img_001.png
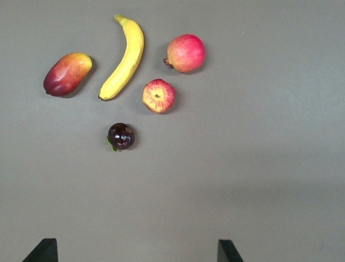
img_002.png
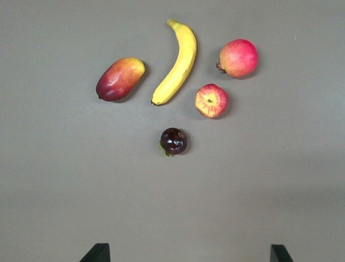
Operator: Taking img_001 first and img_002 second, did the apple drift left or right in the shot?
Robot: Right
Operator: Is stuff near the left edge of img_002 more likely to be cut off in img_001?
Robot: Yes
